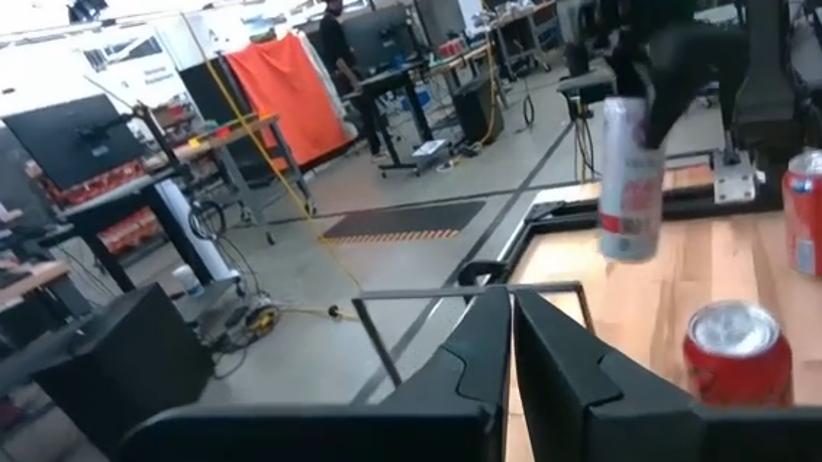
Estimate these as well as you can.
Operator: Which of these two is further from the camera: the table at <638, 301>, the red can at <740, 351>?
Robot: The table.
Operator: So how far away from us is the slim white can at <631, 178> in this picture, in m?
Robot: Approximately 0.429 meters.
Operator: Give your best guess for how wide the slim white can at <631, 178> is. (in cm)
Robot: Approximately 5.4 centimeters.
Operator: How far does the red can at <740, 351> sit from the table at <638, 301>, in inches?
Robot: Approximately 10.5 inches.
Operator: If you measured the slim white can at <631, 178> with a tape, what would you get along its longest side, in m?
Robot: Approximately 0.152 meters.
